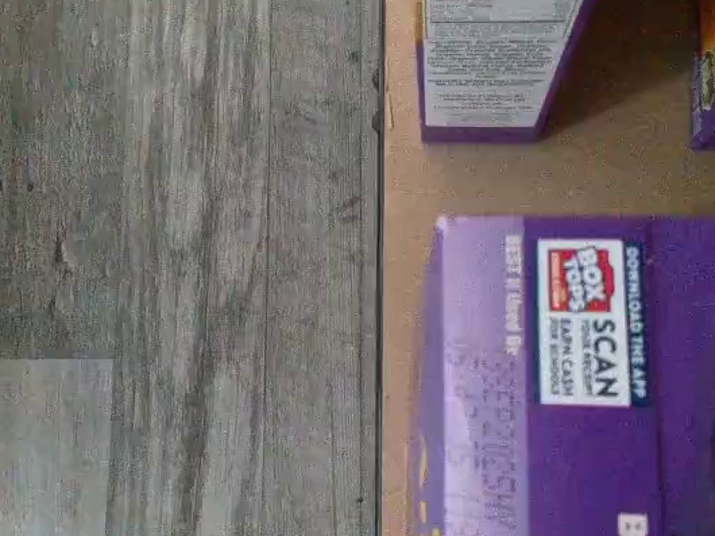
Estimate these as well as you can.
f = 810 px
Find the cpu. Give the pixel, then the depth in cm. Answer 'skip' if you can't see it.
skip

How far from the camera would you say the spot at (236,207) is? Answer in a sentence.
In camera coordinates, the spot at (236,207) has a depth of 41.3 centimeters.

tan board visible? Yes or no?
Yes.

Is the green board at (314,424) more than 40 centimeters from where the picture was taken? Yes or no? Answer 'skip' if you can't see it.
skip

